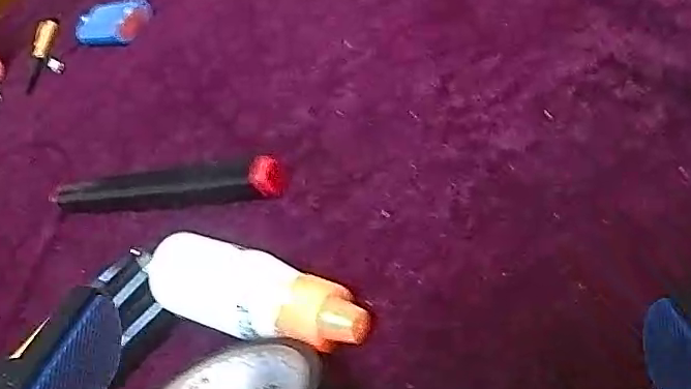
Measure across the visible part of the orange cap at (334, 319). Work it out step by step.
Real size ≈ 2.4 cm
Opposite edges: (285, 300), (367, 332)
Size in the image = √((367 - 285)² + (332 - 300)²) = 88 px
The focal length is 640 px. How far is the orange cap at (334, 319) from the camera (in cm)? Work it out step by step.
Distance from the camera = focal length × real size / size in the image = 640 × 2.4 / 88 = 17.5 cm
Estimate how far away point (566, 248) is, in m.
0.159
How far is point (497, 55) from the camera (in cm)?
22.7
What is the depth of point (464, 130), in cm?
20.9
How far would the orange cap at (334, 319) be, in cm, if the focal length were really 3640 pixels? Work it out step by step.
Distance from the camera = focal length × real size / size in the image = 3640 × 2.4 / 88 = 99.3 cm
